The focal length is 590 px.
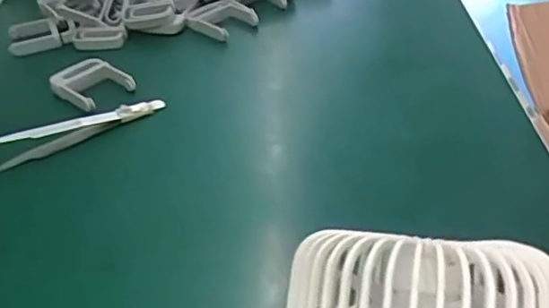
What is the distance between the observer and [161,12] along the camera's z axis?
441mm

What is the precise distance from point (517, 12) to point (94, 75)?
936 mm

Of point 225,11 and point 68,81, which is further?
point 225,11

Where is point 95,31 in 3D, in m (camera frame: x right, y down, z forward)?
(-0.135, -0.092, 0.440)

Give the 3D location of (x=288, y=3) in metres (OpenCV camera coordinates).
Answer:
(0.011, -0.122, 0.472)

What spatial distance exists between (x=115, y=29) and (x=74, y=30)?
0.101ft

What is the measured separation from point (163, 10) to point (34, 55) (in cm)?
10.5

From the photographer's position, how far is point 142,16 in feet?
1.444

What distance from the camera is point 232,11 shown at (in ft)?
1.515

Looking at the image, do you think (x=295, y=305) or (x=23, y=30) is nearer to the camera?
(x=295, y=305)

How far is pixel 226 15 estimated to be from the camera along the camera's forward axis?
18.05 inches

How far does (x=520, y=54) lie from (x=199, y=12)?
0.856 metres

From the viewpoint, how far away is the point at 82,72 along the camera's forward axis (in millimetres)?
391

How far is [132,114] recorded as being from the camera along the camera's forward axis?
1.171 ft

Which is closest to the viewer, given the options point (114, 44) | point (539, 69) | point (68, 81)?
point (68, 81)

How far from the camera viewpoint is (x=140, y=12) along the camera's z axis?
0.442m

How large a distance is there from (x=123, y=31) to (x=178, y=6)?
0.048 m

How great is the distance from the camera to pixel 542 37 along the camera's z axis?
1.122 m

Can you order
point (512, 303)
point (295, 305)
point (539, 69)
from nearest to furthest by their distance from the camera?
point (512, 303)
point (295, 305)
point (539, 69)

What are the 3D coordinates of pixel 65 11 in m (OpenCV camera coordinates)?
(-0.159, -0.108, 0.443)

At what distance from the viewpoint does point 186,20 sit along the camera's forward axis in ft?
1.477

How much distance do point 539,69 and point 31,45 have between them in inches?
39.10

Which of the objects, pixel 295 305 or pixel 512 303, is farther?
pixel 295 305
